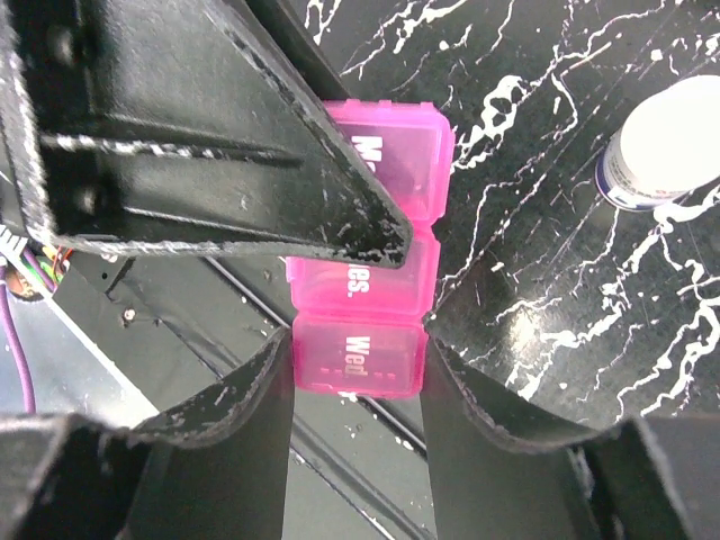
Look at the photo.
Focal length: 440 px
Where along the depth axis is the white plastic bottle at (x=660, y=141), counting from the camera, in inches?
The white plastic bottle at (x=660, y=141) sits about 8.0 inches away.
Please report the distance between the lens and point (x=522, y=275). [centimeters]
29.0 centimeters from the camera.
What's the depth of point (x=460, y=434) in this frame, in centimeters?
About 8.6 centimeters from the camera.
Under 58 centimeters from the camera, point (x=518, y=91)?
yes
